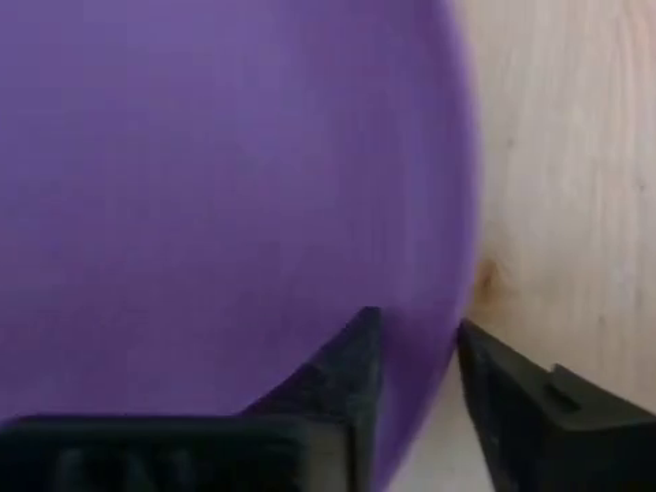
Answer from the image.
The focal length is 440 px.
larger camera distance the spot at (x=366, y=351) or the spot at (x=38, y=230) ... The spot at (x=38, y=230)
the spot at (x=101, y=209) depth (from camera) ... 12.0 cm
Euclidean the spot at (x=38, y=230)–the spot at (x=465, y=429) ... 12.1 cm
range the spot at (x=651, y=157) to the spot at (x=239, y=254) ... 10.3 cm
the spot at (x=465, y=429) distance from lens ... 10.6 cm
